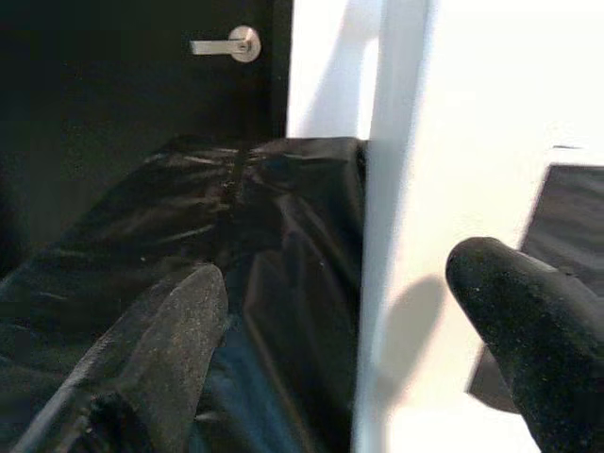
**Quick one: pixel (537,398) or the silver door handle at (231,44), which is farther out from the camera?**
the silver door handle at (231,44)

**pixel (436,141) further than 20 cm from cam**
no

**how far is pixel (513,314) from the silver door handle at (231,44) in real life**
73.5 cm

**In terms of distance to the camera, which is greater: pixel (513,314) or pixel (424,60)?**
pixel (424,60)

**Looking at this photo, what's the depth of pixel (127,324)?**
7.0 cm

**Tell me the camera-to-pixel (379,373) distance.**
14.9 cm

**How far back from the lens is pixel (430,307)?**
12.8 cm

